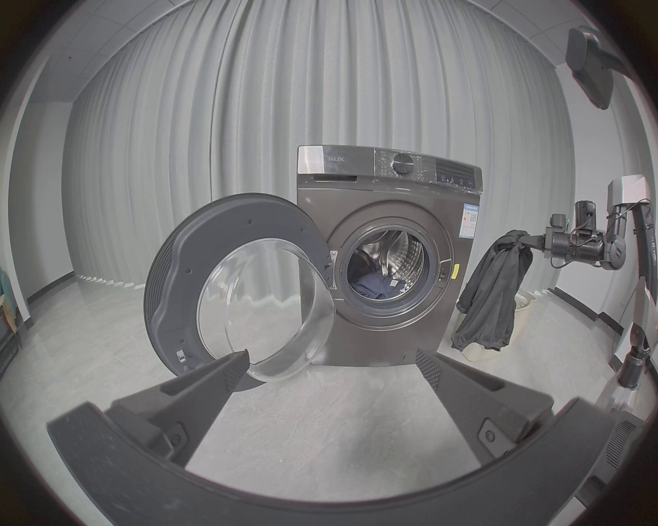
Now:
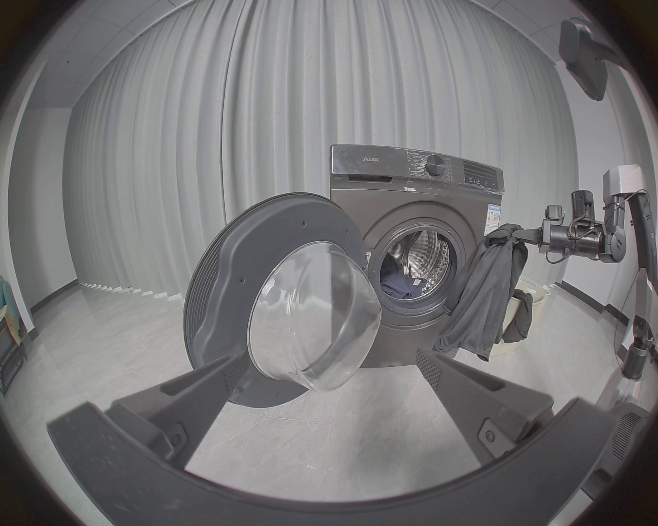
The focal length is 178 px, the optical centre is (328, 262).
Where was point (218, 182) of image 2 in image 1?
[206, 180]
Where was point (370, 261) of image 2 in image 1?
[337, 259]
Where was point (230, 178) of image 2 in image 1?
[217, 176]
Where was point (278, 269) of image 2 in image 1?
[224, 263]
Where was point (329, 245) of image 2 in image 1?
[278, 243]
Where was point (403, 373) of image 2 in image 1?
[377, 374]
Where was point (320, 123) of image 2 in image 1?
[305, 124]
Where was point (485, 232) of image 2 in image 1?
[463, 233]
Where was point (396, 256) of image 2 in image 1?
[374, 256]
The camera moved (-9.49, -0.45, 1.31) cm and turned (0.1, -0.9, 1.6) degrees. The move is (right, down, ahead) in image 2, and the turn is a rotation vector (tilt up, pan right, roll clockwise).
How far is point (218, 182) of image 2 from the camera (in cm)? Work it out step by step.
Match in image 1: (206, 180)
Lens distortion: too large to triangulate
Estimated depth ≈ 90.9 cm
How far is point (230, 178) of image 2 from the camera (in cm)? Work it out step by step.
Match in image 1: (217, 176)
Lens distortion: too large to triangulate
Estimated depth ≈ 90.6 cm
